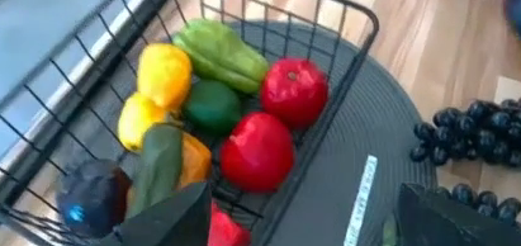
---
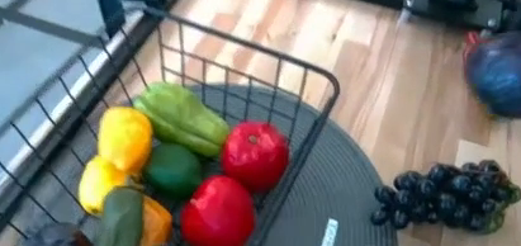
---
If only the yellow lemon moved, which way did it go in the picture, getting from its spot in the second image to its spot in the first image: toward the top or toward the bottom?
toward the top
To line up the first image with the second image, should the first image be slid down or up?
down
